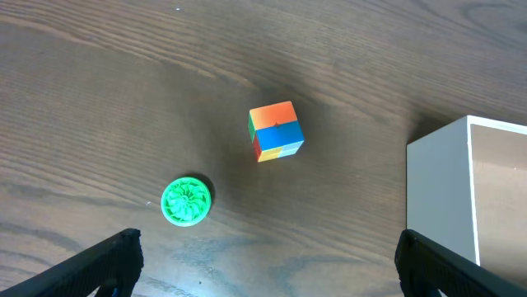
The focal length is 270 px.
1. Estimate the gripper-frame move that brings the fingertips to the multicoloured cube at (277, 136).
1.2 centimetres right, 4.2 centimetres down and 19.3 centimetres forward
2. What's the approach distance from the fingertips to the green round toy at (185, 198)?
16.0 centimetres
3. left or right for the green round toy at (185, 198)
left
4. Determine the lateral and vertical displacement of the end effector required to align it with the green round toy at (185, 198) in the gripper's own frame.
8.4 centimetres left and 9.9 centimetres down
